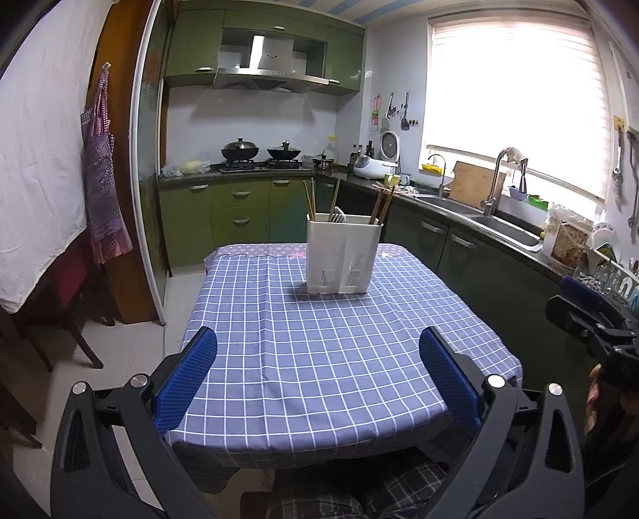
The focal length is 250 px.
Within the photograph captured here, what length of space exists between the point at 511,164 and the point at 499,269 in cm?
67.9

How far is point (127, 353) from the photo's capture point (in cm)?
101.9

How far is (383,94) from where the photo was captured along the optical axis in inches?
70.75

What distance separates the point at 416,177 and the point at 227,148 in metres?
1.512

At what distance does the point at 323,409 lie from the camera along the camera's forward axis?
0.274m

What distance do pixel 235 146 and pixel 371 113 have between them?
1.295 m

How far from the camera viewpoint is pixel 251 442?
221 mm

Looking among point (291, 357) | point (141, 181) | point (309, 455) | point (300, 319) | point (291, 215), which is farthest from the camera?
point (291, 215)

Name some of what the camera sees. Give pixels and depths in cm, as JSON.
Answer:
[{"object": "white caddy", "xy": [344, 256], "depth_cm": 47.9}, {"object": "blue checked tablecloth", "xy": [340, 359], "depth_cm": 35.7}]

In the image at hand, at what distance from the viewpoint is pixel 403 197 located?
122.6 cm

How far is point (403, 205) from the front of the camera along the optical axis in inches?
47.08

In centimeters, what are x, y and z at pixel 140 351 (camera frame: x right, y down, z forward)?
(-100.4, 51.0, 106.5)

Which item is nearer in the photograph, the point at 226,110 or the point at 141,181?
the point at 141,181

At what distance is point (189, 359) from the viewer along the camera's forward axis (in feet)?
0.251

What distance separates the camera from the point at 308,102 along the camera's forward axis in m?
2.145

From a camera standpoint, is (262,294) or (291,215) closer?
(262,294)

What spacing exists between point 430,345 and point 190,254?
200.2 cm

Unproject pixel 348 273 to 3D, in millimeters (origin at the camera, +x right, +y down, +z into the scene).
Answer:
(65, 24, 501)
